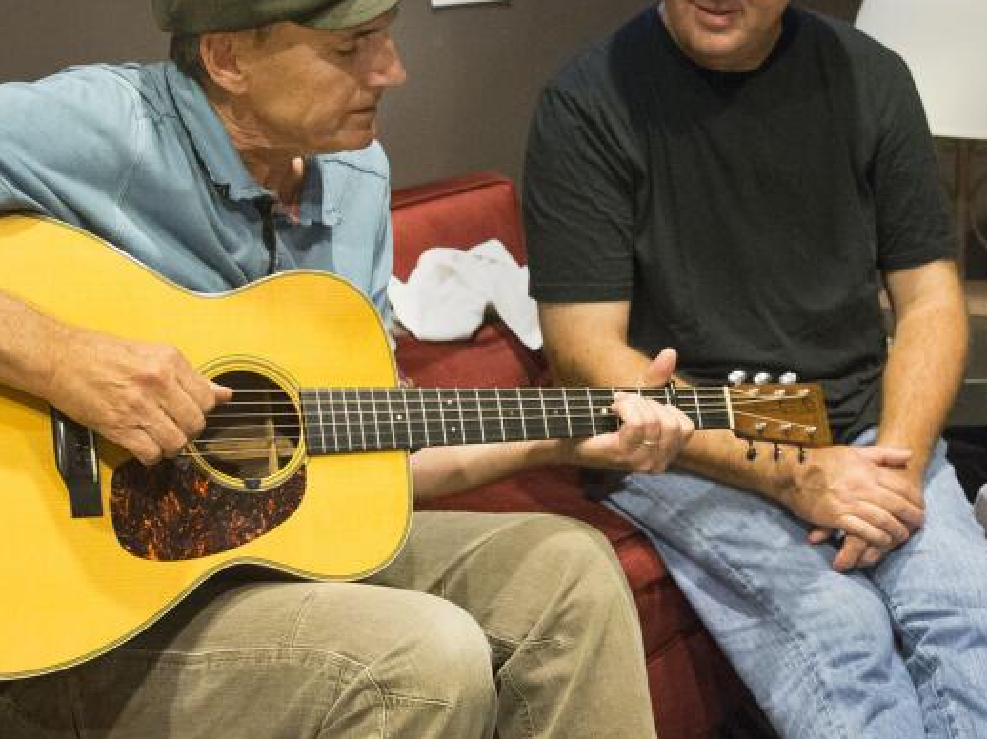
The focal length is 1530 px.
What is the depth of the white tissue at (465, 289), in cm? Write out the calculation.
Edge pixels: (390, 302), (535, 302)
Real size ≈ 22.6 cm
Size in the image = 535 - 390 = 145 px
Depth = focal length * real size / size in the image = 1530 * 22.6 / 145 = 238.5 cm
